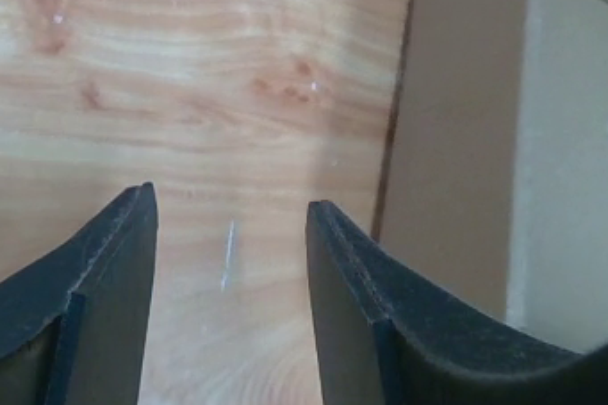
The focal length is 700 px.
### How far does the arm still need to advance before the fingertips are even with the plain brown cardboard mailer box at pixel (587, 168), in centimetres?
approximately 9.4cm

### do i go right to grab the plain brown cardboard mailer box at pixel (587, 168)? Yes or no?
yes

